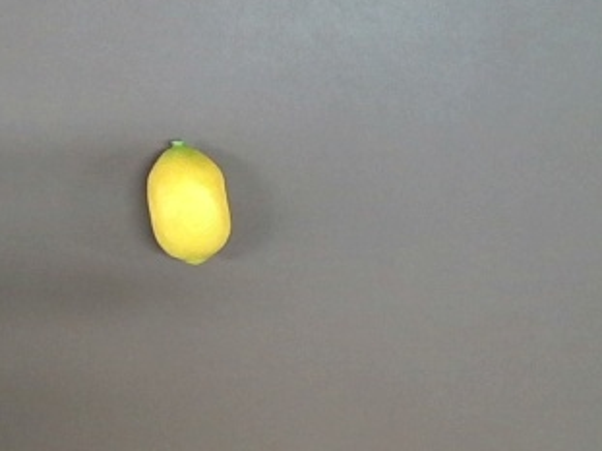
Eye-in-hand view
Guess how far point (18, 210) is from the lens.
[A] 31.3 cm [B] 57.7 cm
B
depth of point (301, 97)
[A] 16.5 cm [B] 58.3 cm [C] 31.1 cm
B
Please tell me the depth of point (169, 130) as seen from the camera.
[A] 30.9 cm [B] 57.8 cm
B
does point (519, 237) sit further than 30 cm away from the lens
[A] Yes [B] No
A
